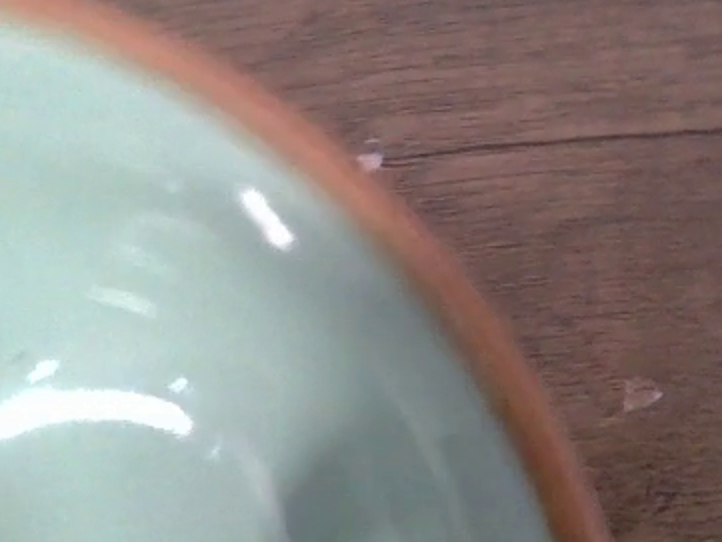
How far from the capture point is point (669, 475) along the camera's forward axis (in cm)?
10.5

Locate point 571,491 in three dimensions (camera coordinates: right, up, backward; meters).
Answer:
(0.030, -0.032, -0.109)

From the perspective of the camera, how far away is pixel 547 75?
0.12 meters

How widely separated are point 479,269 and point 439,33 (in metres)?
0.04

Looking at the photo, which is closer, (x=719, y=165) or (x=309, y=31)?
(x=719, y=165)

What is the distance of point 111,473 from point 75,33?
7.7 cm

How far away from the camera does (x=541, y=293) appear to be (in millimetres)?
115

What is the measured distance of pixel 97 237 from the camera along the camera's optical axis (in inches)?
5.34

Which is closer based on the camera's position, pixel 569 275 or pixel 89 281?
pixel 569 275

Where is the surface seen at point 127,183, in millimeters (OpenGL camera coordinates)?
(-39, 15, -136)

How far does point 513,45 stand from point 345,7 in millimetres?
29

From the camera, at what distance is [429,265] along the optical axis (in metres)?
0.12

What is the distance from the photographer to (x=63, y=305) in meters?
0.14

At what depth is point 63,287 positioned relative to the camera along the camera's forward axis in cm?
13.6

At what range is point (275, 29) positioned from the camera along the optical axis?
0.14 metres

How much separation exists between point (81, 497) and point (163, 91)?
0.231 feet
